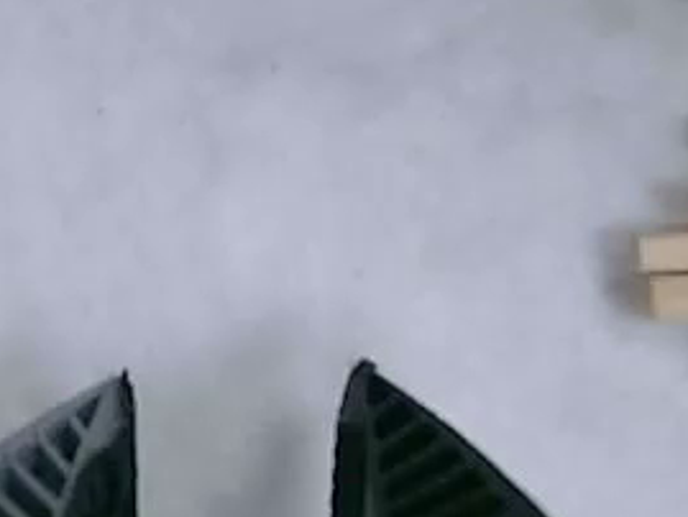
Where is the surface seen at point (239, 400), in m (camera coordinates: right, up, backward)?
(-0.012, -0.016, -0.131)

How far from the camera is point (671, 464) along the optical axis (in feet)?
0.429

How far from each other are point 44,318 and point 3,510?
0.127 ft

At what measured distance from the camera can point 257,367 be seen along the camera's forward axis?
13.1cm

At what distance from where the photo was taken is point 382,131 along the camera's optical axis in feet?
0.432

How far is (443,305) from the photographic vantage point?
131 millimetres

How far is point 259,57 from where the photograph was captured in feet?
0.432

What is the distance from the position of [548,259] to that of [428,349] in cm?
1.6

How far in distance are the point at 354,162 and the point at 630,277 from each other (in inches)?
1.25

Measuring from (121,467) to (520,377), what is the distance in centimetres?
4.6

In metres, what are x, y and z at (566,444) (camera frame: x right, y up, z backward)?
(0.023, -0.020, -0.131)

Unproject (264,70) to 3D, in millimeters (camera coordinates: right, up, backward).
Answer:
(-9, 21, -132)

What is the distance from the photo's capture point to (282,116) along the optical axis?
13.2cm

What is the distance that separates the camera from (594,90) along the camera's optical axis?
132 millimetres

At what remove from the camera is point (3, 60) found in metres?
0.131

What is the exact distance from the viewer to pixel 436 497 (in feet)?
0.356
